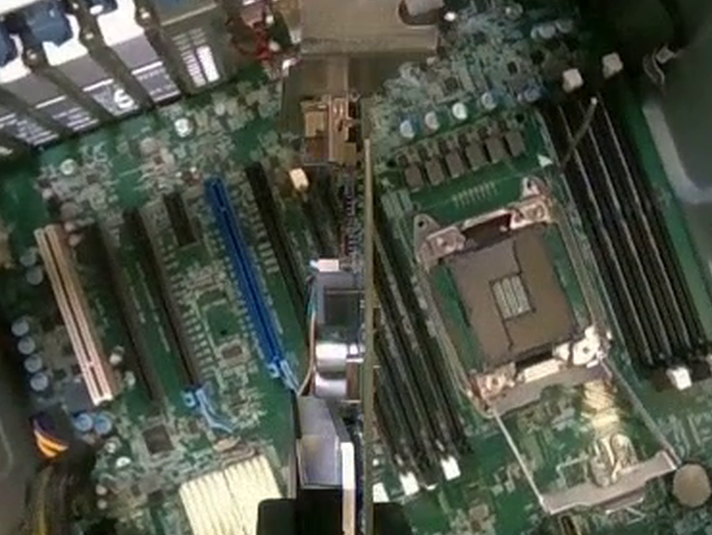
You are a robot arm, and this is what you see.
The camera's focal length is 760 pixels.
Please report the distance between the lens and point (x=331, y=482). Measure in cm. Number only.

12.7

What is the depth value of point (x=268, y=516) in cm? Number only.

12.1

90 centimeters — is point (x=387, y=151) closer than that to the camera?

Yes.

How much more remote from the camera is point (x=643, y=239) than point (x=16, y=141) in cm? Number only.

5.4

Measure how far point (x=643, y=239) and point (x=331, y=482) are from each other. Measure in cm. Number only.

29.1

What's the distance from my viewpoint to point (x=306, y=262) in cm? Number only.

36.2

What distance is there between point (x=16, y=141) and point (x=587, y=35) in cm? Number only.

27.5

